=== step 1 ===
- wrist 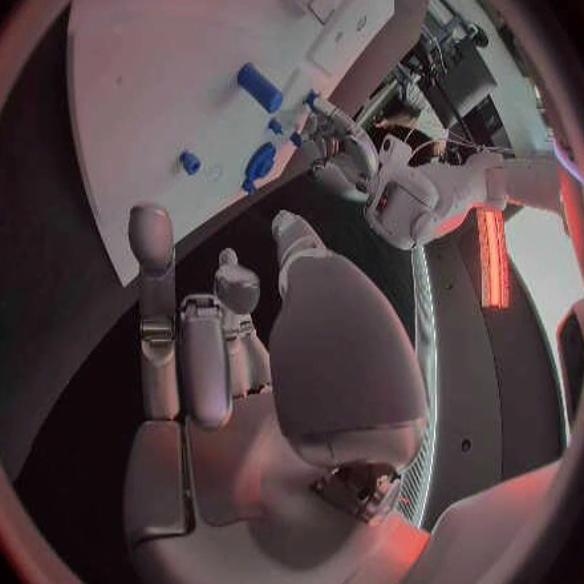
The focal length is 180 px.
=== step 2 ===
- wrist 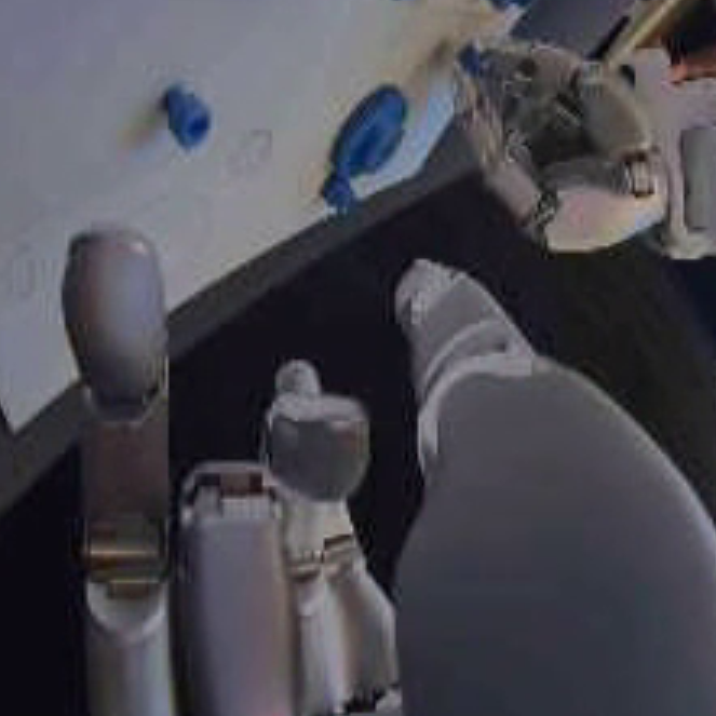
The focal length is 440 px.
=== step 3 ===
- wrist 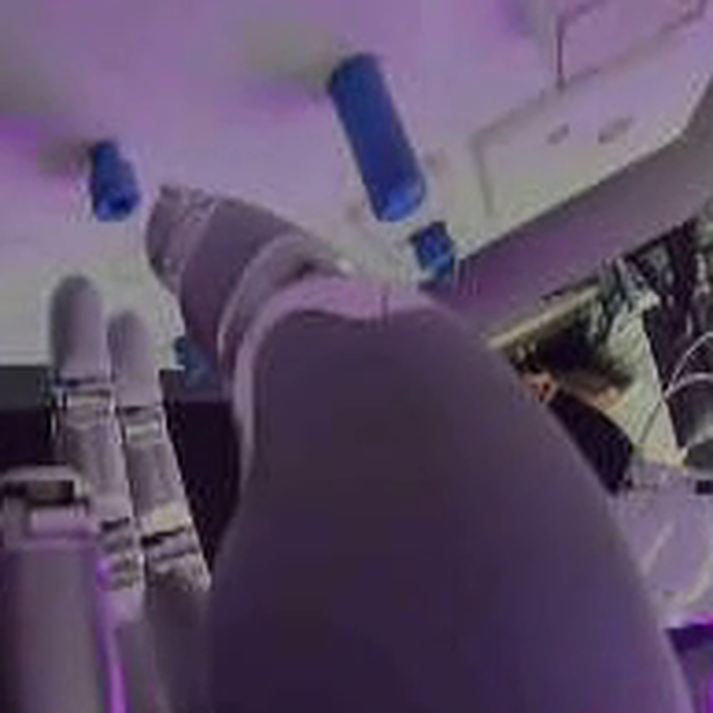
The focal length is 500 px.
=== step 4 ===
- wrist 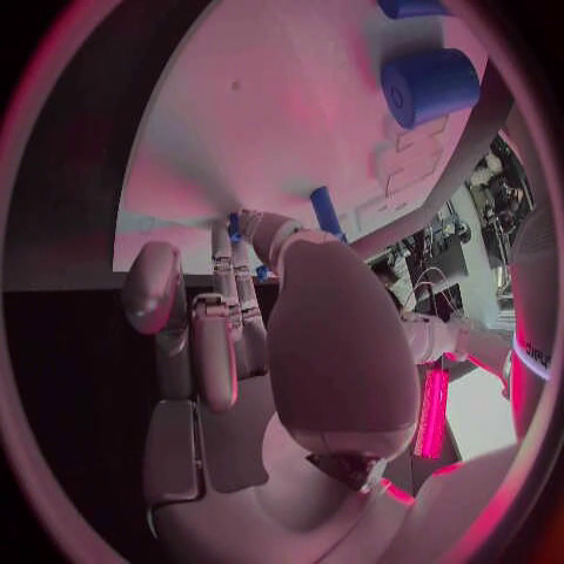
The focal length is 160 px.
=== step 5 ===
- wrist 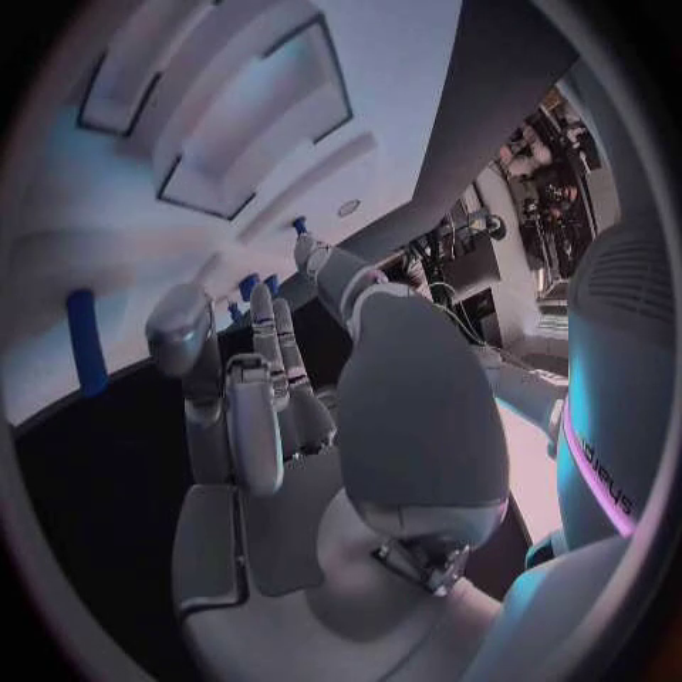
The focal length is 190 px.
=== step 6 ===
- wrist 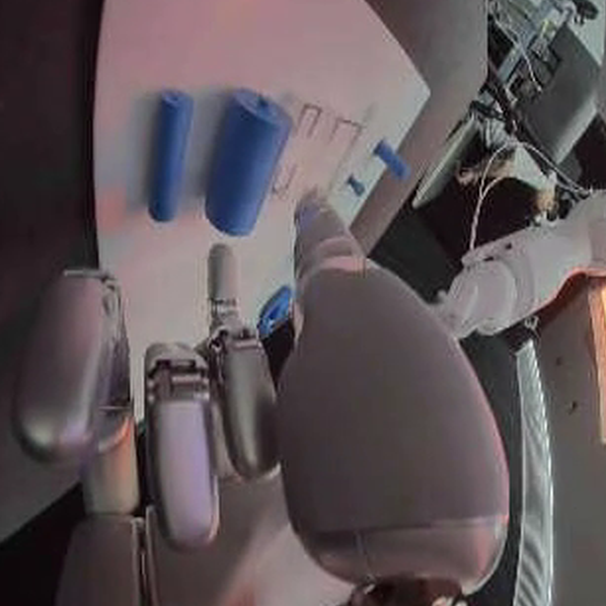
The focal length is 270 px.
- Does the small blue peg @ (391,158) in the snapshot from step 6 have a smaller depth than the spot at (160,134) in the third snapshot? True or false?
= False.
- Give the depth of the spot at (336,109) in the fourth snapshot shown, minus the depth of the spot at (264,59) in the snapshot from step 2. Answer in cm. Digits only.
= -9.0
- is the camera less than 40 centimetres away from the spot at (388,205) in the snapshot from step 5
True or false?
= True.
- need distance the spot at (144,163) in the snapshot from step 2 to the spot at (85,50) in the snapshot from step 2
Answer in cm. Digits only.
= 5.4
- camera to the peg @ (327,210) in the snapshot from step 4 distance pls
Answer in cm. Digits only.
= 11.6
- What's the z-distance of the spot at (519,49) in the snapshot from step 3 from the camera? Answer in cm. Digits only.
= 17.8
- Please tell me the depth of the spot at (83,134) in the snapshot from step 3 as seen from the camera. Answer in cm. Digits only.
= 11.4
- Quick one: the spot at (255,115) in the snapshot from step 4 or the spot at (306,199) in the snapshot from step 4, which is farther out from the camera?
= spot at (306,199) in the snapshot from step 4
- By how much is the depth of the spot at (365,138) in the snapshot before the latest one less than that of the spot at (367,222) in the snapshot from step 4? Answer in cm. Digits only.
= 15.3
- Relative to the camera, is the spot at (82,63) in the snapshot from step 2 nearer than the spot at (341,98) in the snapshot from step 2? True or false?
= True.
